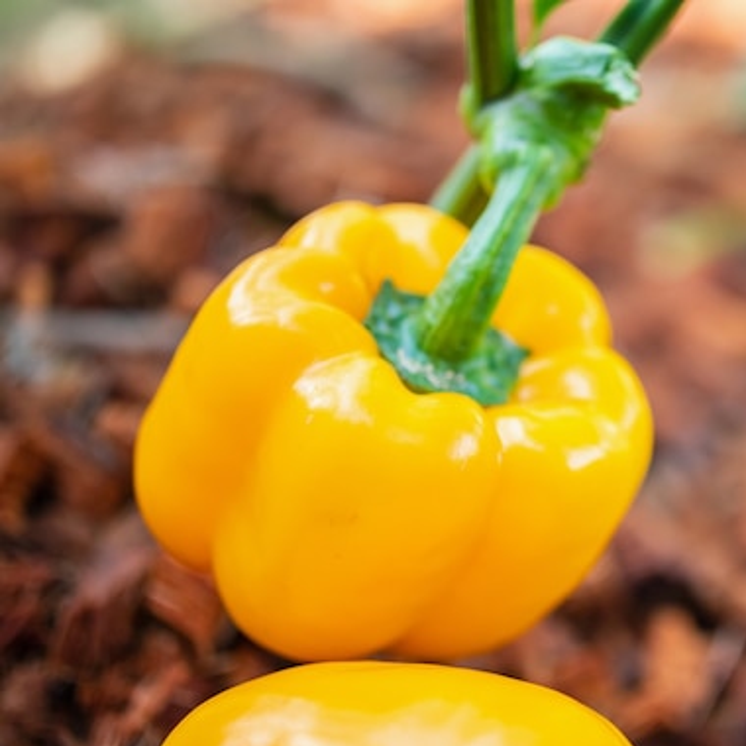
### Can I get the width of the ripe yellow pepper near (379, 454)? Roughly is fine.
~0.08 m

### In this picture, how far from the camera is the pepper stem near (485, 260)? Roughly is fine.
~0.32 m

### Tell me the distance between the camera and the ripe yellow pepper near (379, 454). Roughly is fine.
~0.30 m

### Roughly how far is the pepper stem near (485, 260) from the ripe yellow pepper near (379, 454) in the actual scene? Roughly is fine.
~0.04 m

